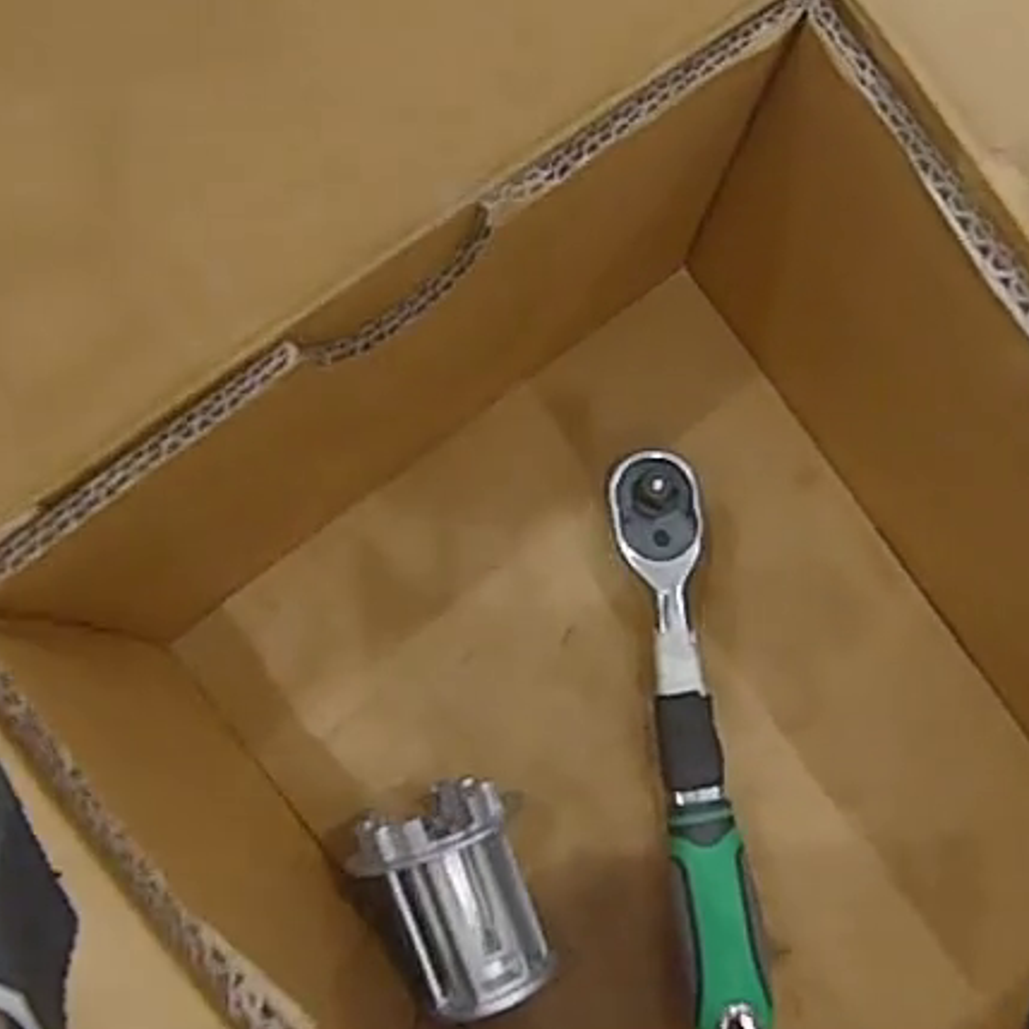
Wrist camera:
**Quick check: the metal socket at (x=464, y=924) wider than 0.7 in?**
Yes

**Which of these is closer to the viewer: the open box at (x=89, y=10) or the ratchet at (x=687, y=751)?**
The open box

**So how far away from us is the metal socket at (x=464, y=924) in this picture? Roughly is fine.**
About 14 in

